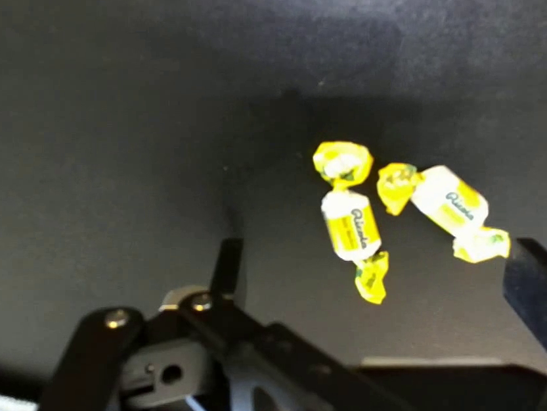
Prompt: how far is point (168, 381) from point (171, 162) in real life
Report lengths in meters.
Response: About 0.074 m.

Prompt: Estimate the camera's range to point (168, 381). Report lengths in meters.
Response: About 0.116 m.

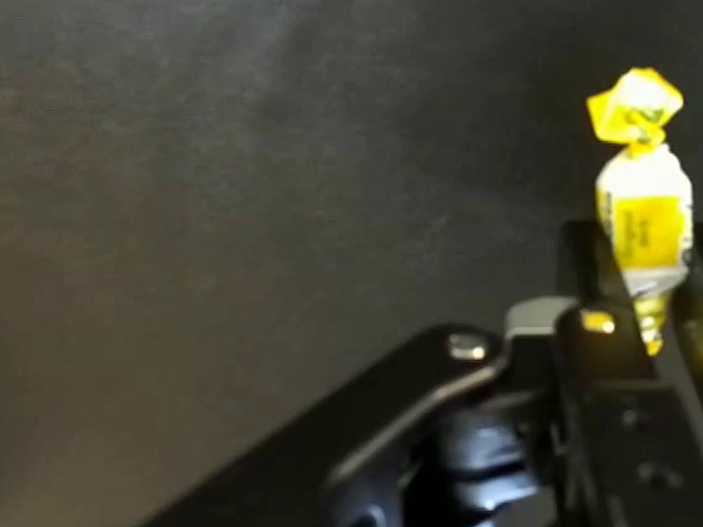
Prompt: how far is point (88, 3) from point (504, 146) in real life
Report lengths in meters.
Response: About 0.089 m.

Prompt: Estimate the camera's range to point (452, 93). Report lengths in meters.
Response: About 0.188 m.

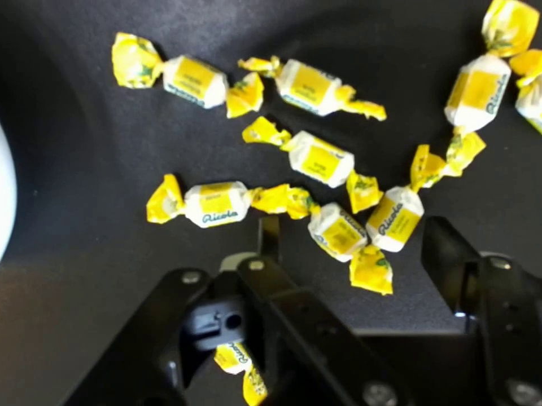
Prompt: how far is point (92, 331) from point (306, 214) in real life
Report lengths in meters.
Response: About 0.119 m.

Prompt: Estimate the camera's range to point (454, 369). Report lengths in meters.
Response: About 0.085 m.

